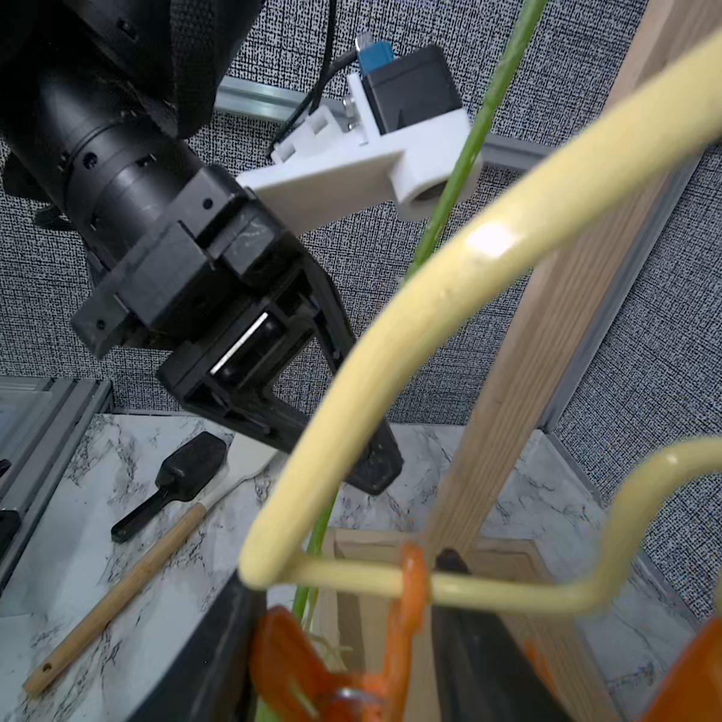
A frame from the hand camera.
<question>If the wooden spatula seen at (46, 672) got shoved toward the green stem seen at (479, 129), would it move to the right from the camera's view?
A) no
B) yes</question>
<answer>B)</answer>
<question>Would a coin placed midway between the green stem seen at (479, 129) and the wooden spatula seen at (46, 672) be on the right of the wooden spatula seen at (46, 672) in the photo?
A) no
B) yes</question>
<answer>B)</answer>
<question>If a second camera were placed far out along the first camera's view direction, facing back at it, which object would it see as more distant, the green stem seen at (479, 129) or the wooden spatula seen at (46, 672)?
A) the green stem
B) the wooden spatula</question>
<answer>A)</answer>
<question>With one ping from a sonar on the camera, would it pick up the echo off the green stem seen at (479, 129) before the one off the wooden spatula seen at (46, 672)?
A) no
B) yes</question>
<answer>B)</answer>
